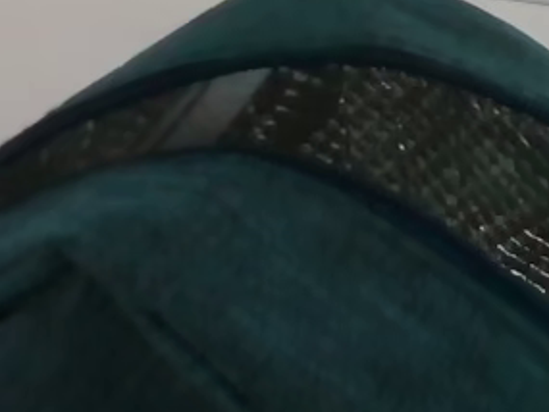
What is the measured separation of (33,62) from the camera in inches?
16.98

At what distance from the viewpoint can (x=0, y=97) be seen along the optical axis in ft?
1.359

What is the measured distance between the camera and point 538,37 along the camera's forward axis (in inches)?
25.36

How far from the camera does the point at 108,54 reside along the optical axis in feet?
1.497

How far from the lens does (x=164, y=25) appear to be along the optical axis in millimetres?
484

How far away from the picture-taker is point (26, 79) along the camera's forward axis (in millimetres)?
425
